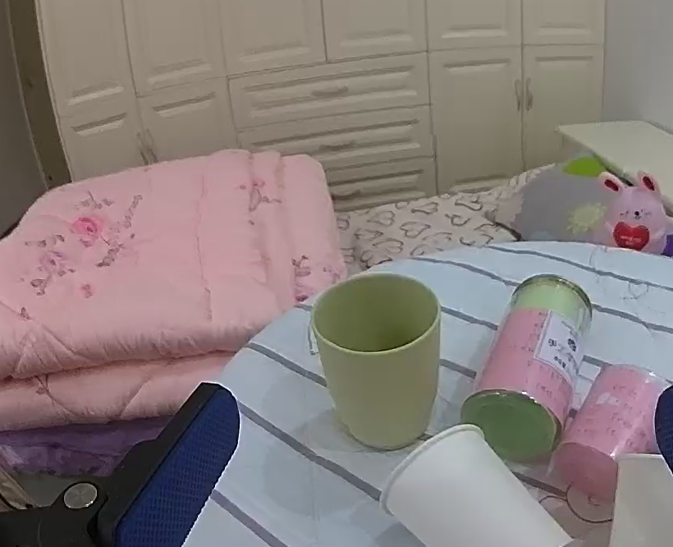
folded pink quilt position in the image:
column 125, row 276
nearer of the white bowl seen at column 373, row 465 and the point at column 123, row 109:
Not found
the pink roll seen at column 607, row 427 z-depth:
24.7 cm
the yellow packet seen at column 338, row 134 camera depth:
Not found
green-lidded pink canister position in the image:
column 532, row 367
